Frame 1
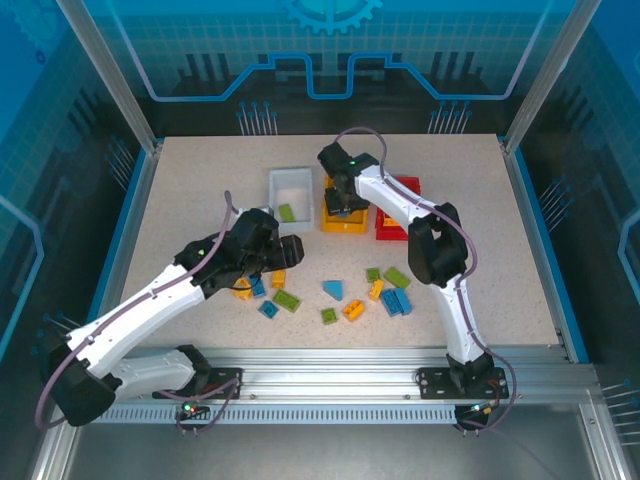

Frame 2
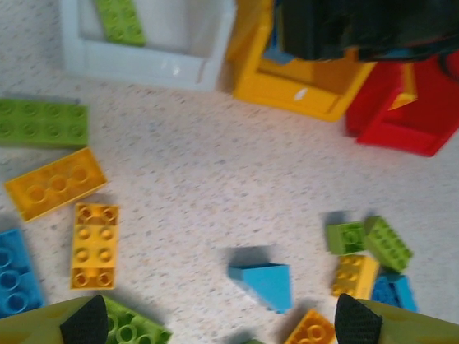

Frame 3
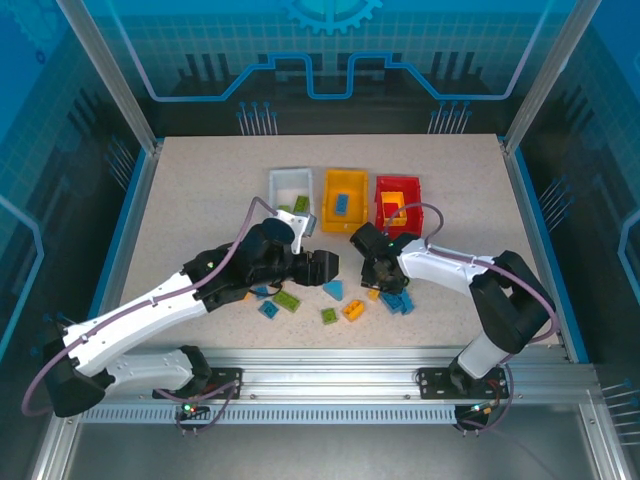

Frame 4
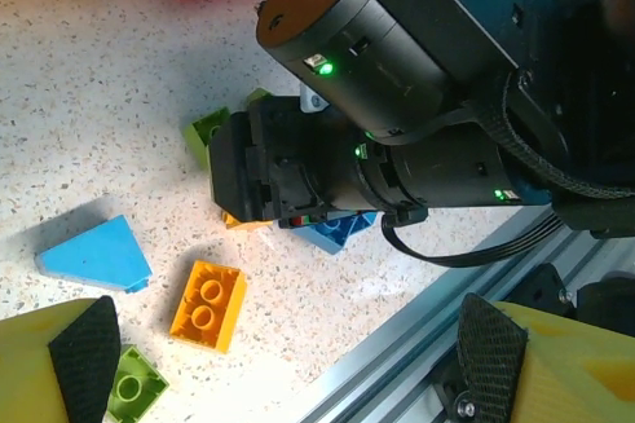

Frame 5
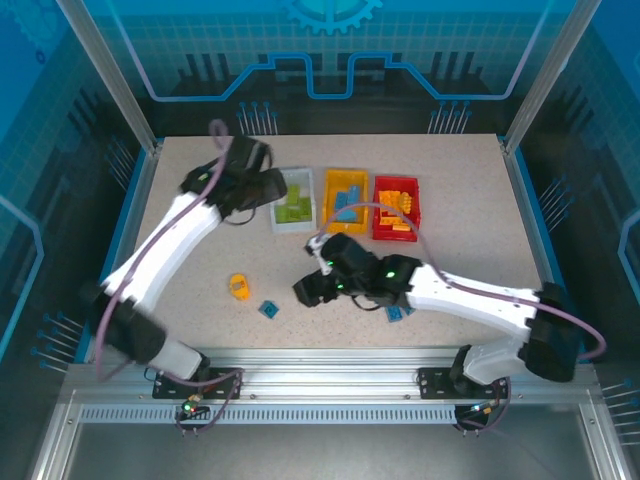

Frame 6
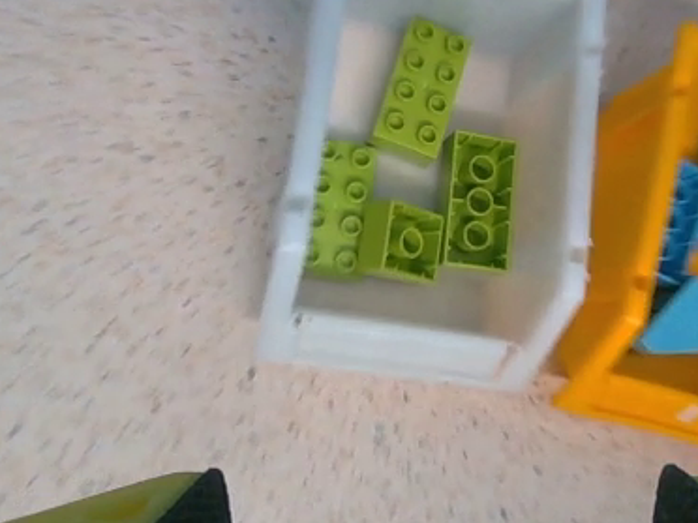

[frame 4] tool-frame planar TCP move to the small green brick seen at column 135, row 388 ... 8 cm to the left, then 17 cm down
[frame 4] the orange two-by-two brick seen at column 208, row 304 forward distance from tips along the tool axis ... 16 cm
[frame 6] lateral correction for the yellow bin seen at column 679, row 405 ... right
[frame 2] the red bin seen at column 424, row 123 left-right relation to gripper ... right
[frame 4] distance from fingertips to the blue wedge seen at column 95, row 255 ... 21 cm
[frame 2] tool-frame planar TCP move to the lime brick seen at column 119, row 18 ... 9 cm to the left, then 9 cm up
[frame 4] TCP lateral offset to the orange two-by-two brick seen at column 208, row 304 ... 5 cm to the left
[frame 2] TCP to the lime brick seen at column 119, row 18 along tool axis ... 25 cm
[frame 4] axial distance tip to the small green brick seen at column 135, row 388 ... 11 cm
